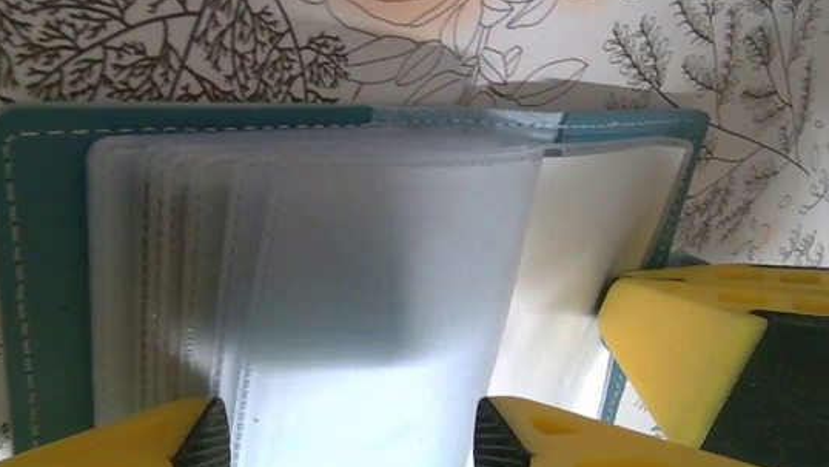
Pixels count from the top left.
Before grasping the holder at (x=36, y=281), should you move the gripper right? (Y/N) N
